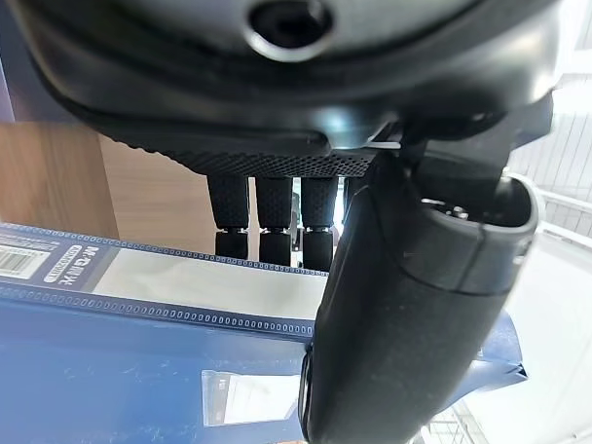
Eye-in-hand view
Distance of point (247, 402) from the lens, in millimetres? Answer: about 123 mm
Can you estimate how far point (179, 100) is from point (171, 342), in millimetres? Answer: about 92 mm
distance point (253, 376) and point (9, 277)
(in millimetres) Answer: about 95 mm
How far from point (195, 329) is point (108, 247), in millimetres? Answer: about 52 mm
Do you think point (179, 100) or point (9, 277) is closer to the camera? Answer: point (179, 100)
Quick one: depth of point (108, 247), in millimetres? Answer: about 123 mm
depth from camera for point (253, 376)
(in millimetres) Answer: about 112 mm
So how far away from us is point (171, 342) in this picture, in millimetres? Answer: about 112 mm
